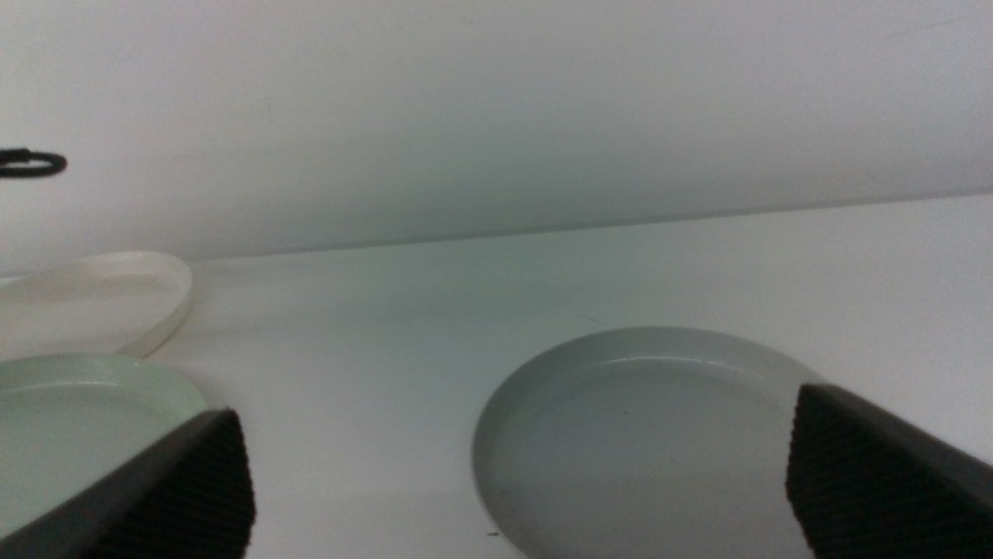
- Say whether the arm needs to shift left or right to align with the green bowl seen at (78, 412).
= left
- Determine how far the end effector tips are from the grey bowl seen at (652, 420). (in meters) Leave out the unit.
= 0.275
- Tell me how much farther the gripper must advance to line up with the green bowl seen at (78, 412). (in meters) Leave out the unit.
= 0.269
